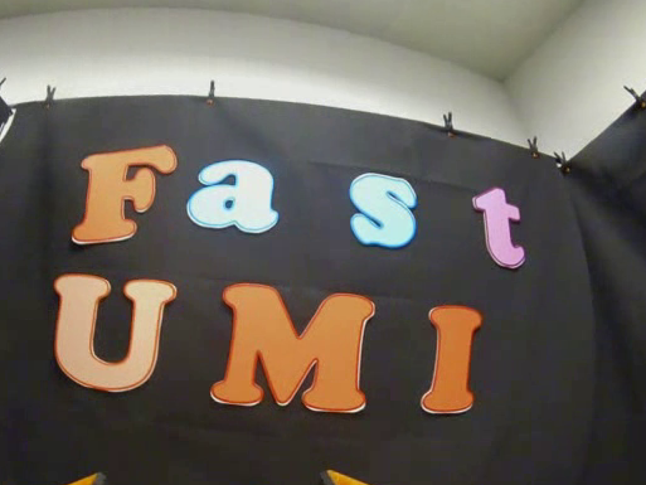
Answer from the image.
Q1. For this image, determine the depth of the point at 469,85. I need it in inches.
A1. 108.8

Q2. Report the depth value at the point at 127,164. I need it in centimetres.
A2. 102.1

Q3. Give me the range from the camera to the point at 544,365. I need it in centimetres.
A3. 103.2

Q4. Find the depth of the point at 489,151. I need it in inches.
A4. 55.9

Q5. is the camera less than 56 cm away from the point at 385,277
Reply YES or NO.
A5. NO

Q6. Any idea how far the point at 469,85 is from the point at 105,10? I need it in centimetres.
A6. 263.3

